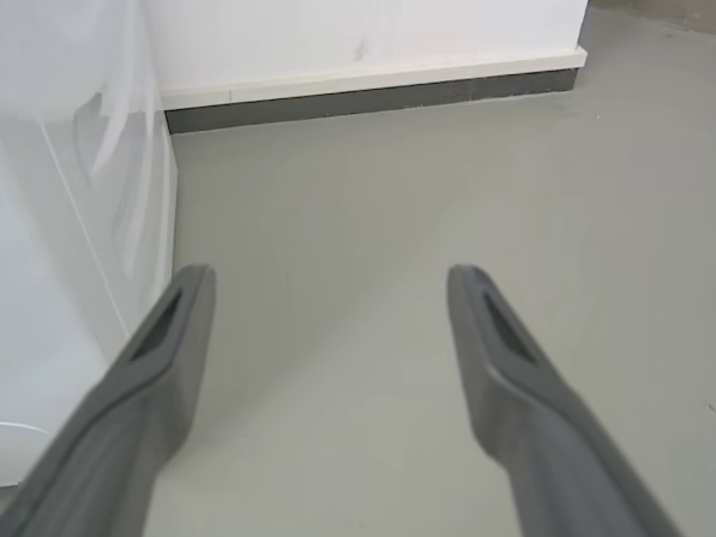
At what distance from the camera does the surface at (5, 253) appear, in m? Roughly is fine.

0.32m.

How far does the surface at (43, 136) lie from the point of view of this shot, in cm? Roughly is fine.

33cm.

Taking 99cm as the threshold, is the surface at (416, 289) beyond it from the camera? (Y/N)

N.

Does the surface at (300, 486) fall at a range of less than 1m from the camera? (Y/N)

Y.

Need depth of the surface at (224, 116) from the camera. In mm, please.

964mm.

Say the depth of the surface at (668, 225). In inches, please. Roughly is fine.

32in.

